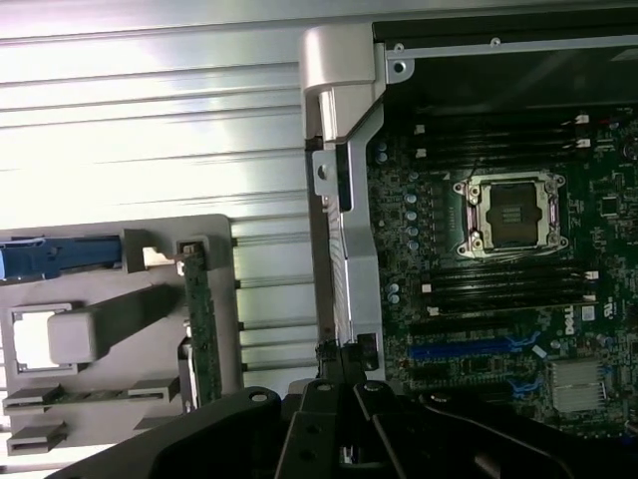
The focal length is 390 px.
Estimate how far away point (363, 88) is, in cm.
20.1
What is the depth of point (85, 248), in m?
0.28
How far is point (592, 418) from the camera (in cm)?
36.0
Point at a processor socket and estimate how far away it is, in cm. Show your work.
Location: (510, 207)
Edge pixels: (466, 217), (557, 212)
Apparent span = √((557 - 466)² + (217 - 212)²) = 91 px
Real span ≈ 8.3 cm
Depth = focal length · real span / apparent span = 390 · 8.3 / 91 = 35.6 cm
